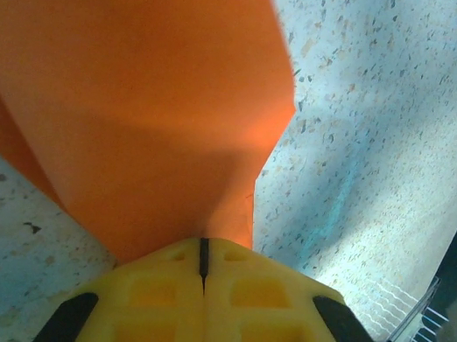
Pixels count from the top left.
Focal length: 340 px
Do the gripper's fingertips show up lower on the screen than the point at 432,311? no
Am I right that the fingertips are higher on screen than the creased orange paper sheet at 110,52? no
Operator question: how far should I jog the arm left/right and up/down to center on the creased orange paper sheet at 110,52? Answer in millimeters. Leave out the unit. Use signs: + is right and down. [-16, -58]
